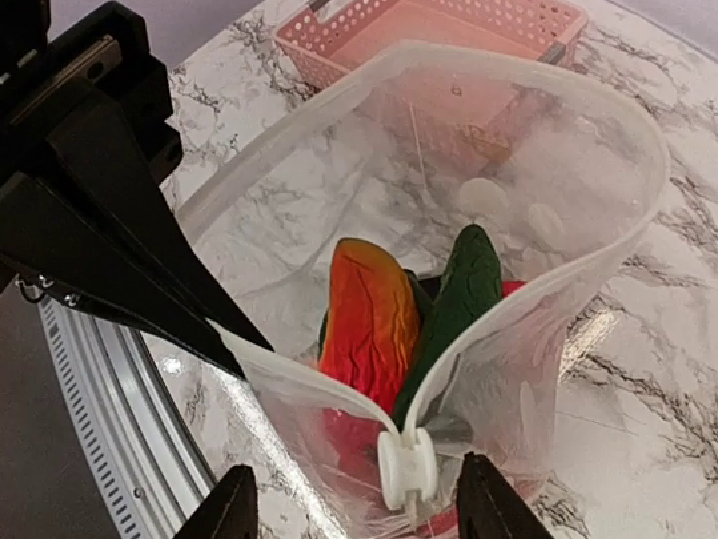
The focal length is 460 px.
**Question:** Distance from camera: which is greater, the surface at (359,254) or the surface at (307,29)?
**Answer:** The surface at (307,29) is more distant.

**Question:** How far does the surface at (458,41) lie from the point of view of this shot?
**Answer:** 19.6 inches.

**Question:** How far from the camera would you say the surface at (152,394) is?
**Answer:** Around 16.7 inches.

